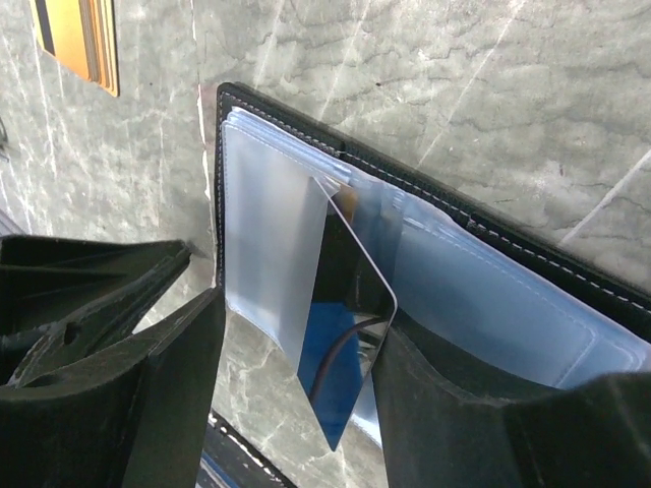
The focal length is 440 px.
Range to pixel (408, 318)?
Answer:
~113 mm.
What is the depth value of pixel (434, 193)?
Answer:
~122 mm.
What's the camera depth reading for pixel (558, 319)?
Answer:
~109 mm.
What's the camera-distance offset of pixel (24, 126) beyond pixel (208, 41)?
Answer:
~173 mm.
